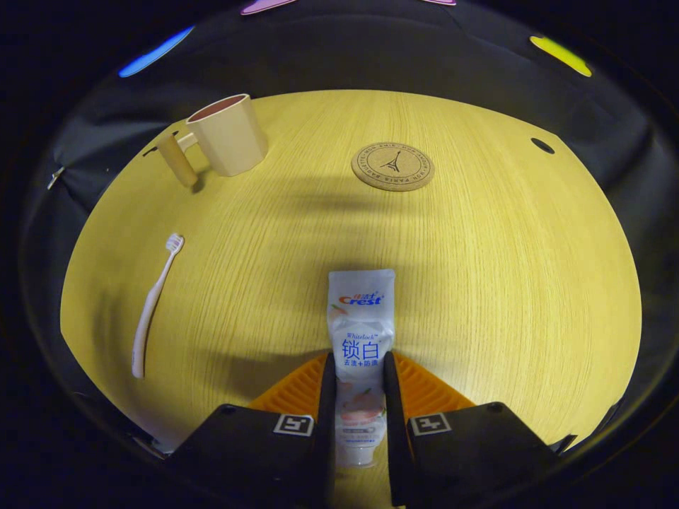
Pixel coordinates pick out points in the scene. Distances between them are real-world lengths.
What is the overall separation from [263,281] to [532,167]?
0.402m

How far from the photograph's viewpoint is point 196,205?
0.231 m

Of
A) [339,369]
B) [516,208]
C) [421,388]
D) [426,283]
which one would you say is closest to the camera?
[421,388]

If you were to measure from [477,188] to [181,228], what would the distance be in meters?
0.338

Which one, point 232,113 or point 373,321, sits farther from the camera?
point 232,113

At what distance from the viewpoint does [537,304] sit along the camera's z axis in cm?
14.1

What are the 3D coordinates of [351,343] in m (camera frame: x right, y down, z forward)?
(0.007, 0.060, 0.127)

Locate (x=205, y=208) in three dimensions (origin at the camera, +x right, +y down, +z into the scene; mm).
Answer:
(-155, -61, 226)

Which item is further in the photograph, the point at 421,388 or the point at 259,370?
the point at 259,370

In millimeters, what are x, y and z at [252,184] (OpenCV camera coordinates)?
(-100, -90, 236)

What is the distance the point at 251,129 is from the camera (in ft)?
0.701

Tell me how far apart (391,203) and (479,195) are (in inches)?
4.02

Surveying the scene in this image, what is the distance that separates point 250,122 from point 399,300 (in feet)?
0.857

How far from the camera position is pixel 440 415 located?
60 mm

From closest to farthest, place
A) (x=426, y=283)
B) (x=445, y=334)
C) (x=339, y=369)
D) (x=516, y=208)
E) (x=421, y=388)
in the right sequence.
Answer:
(x=421, y=388) < (x=339, y=369) < (x=445, y=334) < (x=426, y=283) < (x=516, y=208)

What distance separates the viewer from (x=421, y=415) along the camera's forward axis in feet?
0.222

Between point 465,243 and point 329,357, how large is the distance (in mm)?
153

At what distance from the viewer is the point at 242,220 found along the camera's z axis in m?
0.211

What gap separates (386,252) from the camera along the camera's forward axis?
181mm

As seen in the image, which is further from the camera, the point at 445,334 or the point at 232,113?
the point at 232,113

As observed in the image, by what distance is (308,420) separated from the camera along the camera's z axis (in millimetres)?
64

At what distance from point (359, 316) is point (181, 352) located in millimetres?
165

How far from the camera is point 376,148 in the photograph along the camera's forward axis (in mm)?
254
